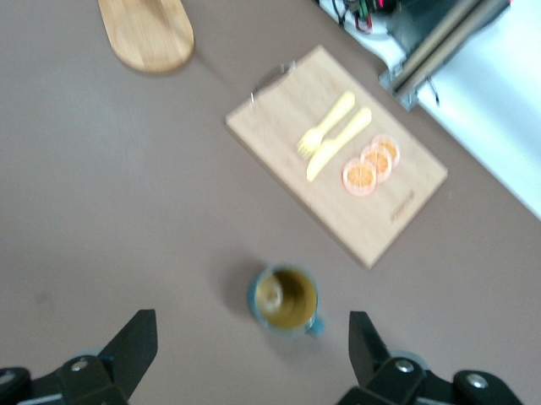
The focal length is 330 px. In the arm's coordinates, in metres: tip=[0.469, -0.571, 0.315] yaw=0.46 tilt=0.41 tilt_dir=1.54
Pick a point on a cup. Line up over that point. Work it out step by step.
Cup: pixel (286, 299)
Going straight down, the gripper lands at: (222, 309)
Offset right in the image ~ 0.086 m
Offset up in the image ~ 0.012 m
Image right, in the arm's axes = (cos(yaw), sin(yaw)) = (cos(0.46), sin(0.46)) = (0.896, 0.444)
Image up, in the arm's axes = (-sin(yaw), cos(yaw)) = (-0.444, 0.896)
Move = offset right * image right + offset up * image up = 0.086 * (0.896, 0.444) + 0.012 * (-0.444, 0.896) = (0.072, 0.049) m
Target = tip + move = (0.469, -0.571) + (0.072, 0.049) = (0.541, -0.522) m
Distance to move = sqrt(0.072**2 + 0.049**2) = 0.087 m
Already lined up (within 0.02 m)? 0.087 >= 0.02, so no
